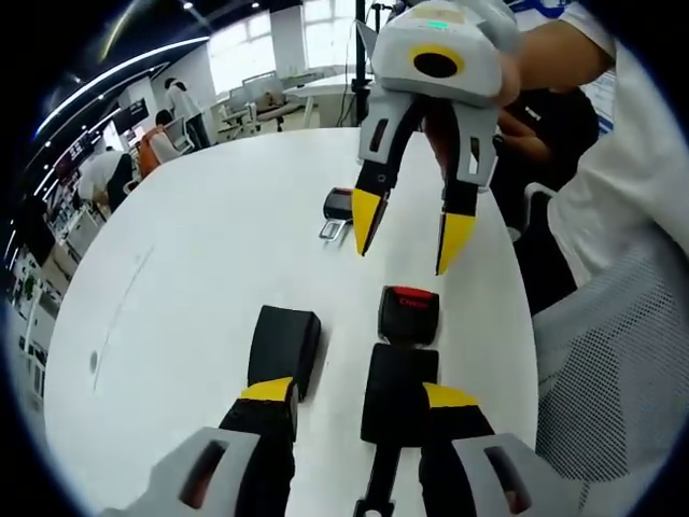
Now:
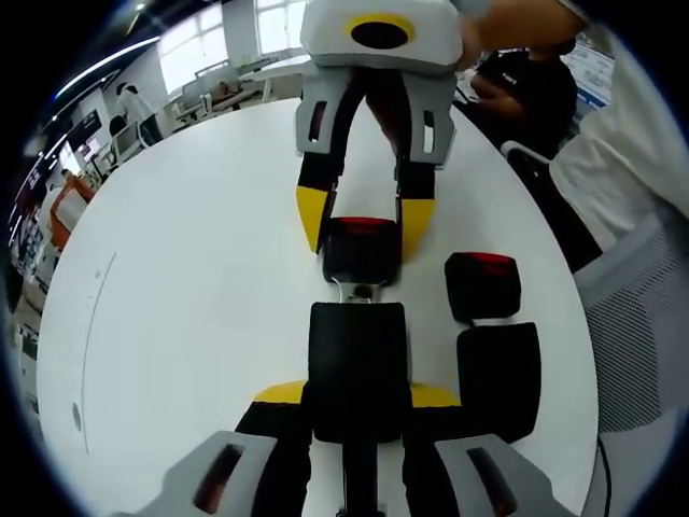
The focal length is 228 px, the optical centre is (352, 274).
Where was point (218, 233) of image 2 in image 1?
[232, 249]
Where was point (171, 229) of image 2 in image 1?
[201, 239]
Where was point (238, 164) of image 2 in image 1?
[258, 194]
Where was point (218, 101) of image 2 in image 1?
[262, 111]
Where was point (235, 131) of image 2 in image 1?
[263, 160]
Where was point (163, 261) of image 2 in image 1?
[191, 261]
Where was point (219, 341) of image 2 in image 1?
[217, 321]
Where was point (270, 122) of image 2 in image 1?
[293, 155]
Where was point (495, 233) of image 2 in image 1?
[445, 274]
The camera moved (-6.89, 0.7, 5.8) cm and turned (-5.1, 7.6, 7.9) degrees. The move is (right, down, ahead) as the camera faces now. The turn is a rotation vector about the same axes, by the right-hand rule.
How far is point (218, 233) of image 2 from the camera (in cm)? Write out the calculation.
In image 1: (232, 249)
Lens distortion: too large to triangulate
Estimated depth ~ 17.6 cm
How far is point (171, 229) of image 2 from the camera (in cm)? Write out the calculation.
In image 1: (201, 239)
Lens distortion: too large to triangulate
Estimated depth ~ 18.2 cm
